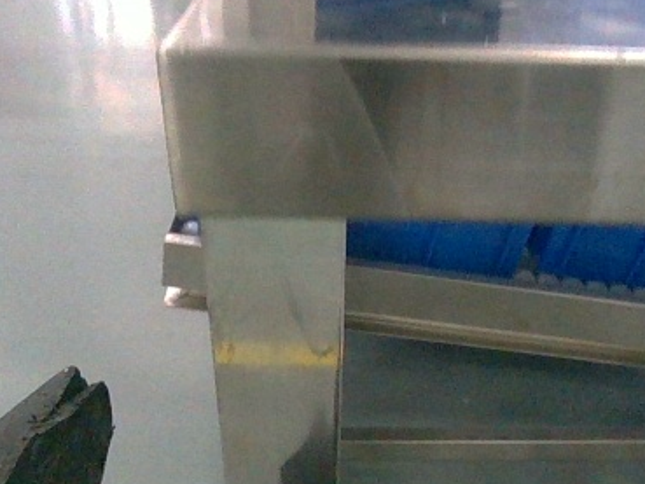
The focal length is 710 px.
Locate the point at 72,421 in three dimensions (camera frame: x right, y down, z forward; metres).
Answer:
(-0.031, 0.023, 0.088)

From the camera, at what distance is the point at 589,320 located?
94.4 centimetres

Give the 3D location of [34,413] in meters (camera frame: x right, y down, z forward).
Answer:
(-0.035, 0.021, 0.086)

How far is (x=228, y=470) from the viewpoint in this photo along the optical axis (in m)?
0.246

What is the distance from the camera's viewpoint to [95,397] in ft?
0.322

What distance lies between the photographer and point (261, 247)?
198 mm

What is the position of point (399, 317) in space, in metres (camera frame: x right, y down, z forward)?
(0.101, 0.100, 0.938)

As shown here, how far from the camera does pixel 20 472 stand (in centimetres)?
7.7

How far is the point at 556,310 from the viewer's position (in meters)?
0.933

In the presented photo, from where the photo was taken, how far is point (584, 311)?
0.935 m

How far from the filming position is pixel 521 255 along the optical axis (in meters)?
0.959

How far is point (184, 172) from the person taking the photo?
0.573 ft
